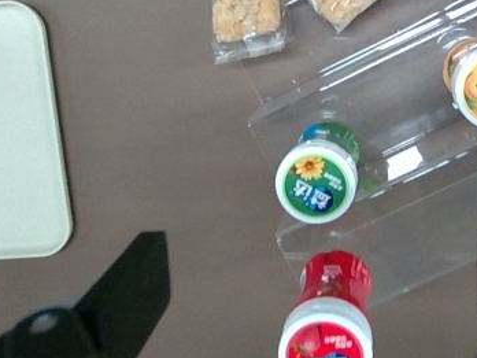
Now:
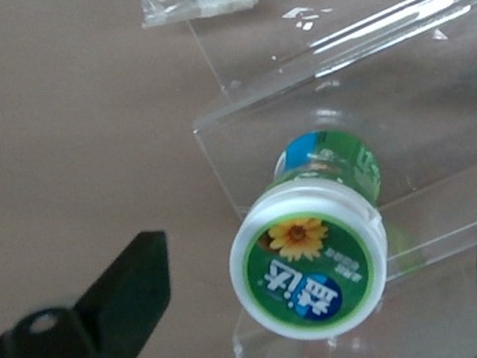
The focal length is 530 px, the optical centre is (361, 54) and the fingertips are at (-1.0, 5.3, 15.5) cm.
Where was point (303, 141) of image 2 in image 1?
[313, 127]
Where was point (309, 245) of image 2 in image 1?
[315, 171]
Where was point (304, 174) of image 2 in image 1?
[313, 138]
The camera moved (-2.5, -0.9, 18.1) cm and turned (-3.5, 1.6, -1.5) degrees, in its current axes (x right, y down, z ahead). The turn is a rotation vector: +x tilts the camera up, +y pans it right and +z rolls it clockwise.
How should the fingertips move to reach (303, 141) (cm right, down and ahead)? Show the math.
Same point in image 1: (313, 127)
Lens distortion: small
With the camera's turn undone = (313, 127) rotated by (3.5, -1.6, 1.5) degrees = (297, 93)
Parallax in y = 93 - 141 = -48 px
Pixels from centre = 93 - 54 = 39 px
Depth = (focal length * move down - pixels from centre * move ahead) / parallax = (530 * (-0.9) - 39 * 18.1) / (-48) = (-477 - 705.9) / (-48) = -1182.9 / (-48) = 24.6 cm
Right of the camera = (x - centre x) * depth / focal length = (303 - 361) * 24.6 / 530 = -2.7 cm
Down from the camera = (y - centre y) * depth / focal length = (141 - 54) * 24.6 / 530 = 4.0 cm
Offset = (right, down, depth) - fingertips = (-2.7, 4.0, 24.6) - (-1.0, 5.3, 15.5) = (-1.7, -1.3, 9.1) cm
Between the fingers? no
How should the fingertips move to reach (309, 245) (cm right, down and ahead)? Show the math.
Same point in image 1: (315, 171)
Lens distortion: small
With the camera's turn undone = (315, 171) rotated by (3.5, -1.6, 1.5) degrees = (298, 136)
Parallax in y = 136 - 245 = -109 px
Pixels from centre = 136 - 54 = 82 px
Depth = (focal length * move down - pixels from centre * move ahead) / parallax = (530 * (-0.9) - 82 * 18.1) / (-109) = (-477 - 1484.2) / (-109) = -1961.2 / (-109) = 18.0 cm
Right of the camera = (x - centre x) * depth / focal length = (309 - 361) * 18.0 / 530 = -1.8 cm
Down from the camera = (y - centre y) * depth / focal length = (245 - 54) * 18.0 / 530 = 6.5 cm
Offset = (right, down, depth) - fingertips = (-1.8, 6.5, 18.0) - (-1.0, 5.3, 15.5) = (-0.8, 1.2, 2.5) cm
Between the fingers? no
